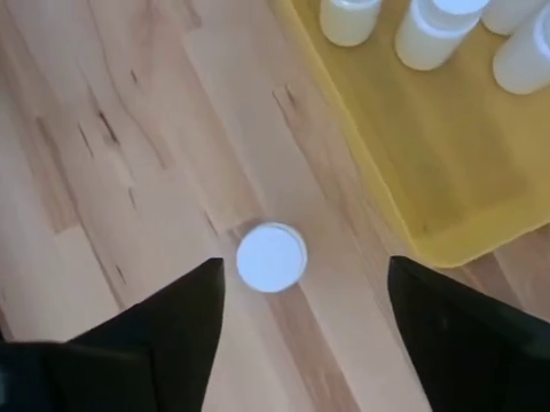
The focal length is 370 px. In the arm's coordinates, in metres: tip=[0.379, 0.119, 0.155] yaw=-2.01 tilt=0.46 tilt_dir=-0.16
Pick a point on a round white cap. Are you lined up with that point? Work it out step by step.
Round white cap: at (272, 247)
Spot straight below the gripper: (322, 257)
Error right in the image ≈ -0.025 m
Error up in the image ≈ 0.007 m
Image right, in the arm's axes = (cos(yaw), sin(yaw)) = (cos(-2.01), sin(-2.01)) = (-0.425, -0.905)
Image up, in the arm's axes = (-sin(yaw), cos(yaw)) = (0.905, -0.425)
Move = error right × image right + error up × image up = -0.025 × (-0.425, -0.905) + 0.007 × (0.905, -0.425) = (0.017, 0.020) m
Goal = tip + move = (0.379, 0.119) + (0.017, 0.020) = (0.396, 0.139) m
Length of the move = √(0.017² + 0.020²) = 0.026 m
Lined up (within 0.02 m)? 0.026 ≥ 0.02, so no
